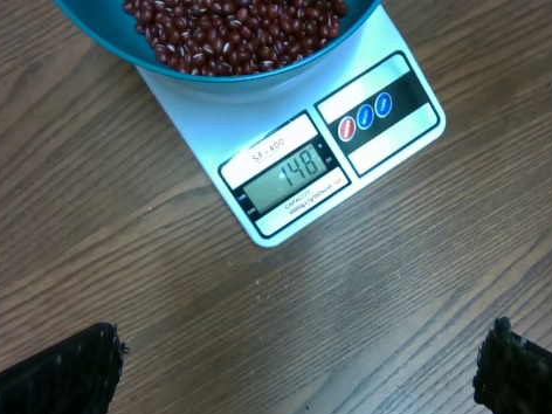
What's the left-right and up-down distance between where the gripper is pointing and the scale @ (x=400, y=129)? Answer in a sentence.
In the plane perpendicular to the gripper's axis, the tool must move to align with the scale @ (x=400, y=129) by 2.5 inches right and 0.4 inches up.

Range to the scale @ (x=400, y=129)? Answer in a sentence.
Along the camera's viewing axis, the scale @ (x=400, y=129) is 9.9 inches out.

